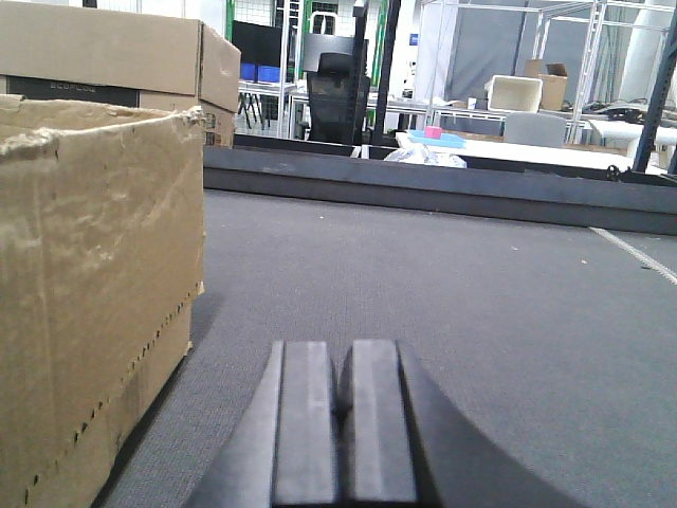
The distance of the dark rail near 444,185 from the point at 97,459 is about 0.770 m.
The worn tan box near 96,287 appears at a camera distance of 0.244 m.
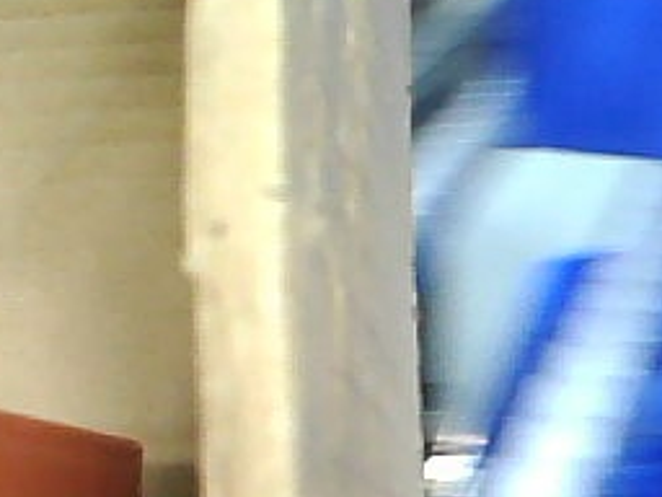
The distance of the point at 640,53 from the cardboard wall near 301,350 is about 0.751 m.
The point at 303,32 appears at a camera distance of 0.096 m.
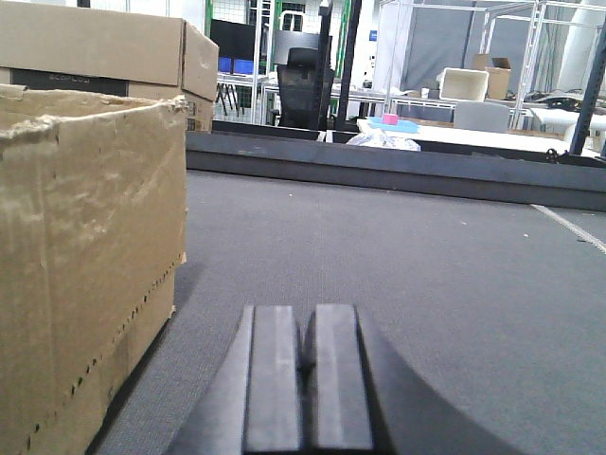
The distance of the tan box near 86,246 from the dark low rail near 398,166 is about 0.764 m.
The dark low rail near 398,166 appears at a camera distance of 0.944 m.
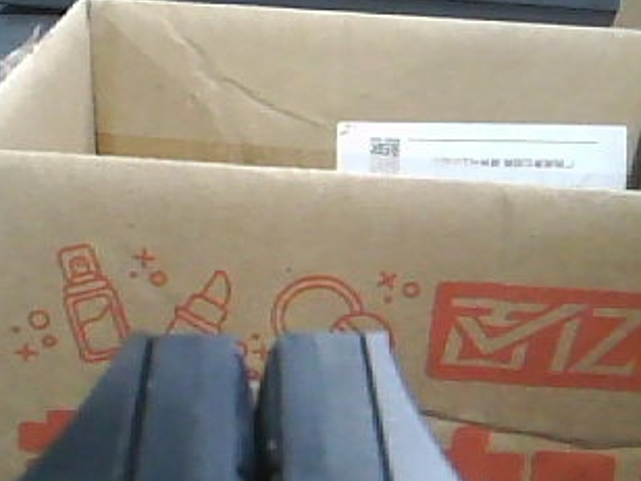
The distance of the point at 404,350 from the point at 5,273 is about 0.090 m.
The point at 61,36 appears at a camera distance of 0.302 m.
